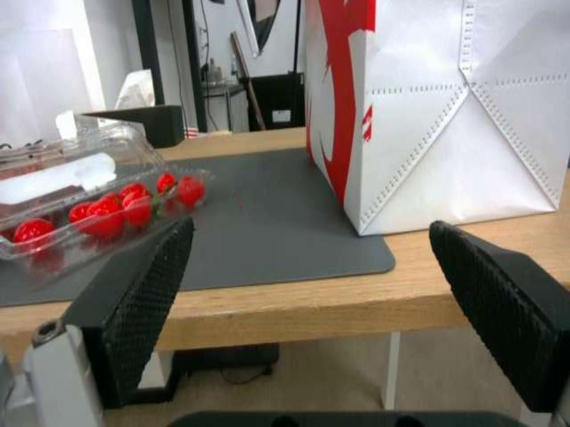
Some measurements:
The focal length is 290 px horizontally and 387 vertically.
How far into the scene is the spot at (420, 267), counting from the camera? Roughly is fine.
22 centimetres.
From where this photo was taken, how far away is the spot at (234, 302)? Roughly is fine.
21 centimetres.
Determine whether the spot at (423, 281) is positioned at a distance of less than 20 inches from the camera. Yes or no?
Yes.
